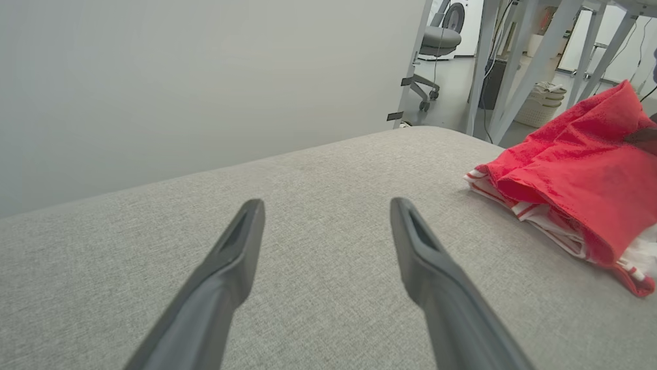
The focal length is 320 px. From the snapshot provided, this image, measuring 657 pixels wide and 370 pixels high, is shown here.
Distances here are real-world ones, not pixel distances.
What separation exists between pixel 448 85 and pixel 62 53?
8.819 feet

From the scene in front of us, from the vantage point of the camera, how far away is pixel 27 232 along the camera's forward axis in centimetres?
22.9

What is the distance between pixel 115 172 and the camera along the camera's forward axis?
49.7 cm

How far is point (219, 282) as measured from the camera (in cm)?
7.2

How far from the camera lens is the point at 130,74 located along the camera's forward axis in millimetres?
447

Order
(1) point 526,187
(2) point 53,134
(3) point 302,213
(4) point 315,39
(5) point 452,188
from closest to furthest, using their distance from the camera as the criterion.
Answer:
(3) point 302,213
(1) point 526,187
(5) point 452,188
(2) point 53,134
(4) point 315,39

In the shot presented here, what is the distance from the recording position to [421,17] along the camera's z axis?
2.514ft

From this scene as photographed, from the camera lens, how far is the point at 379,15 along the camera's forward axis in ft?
2.25

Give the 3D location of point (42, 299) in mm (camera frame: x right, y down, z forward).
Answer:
(-171, 69, 176)

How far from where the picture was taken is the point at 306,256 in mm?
239

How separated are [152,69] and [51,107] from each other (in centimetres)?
14.4

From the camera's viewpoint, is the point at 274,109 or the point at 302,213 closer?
the point at 302,213

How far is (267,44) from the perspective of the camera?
557 millimetres

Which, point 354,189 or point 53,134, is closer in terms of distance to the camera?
point 354,189

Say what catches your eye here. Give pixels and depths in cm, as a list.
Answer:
- garment (581,177): 31.7 cm

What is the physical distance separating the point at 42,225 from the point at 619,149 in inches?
21.34

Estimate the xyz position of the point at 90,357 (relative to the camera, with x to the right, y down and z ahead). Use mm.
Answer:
(-122, 89, 152)

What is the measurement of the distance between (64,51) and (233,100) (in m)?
0.25
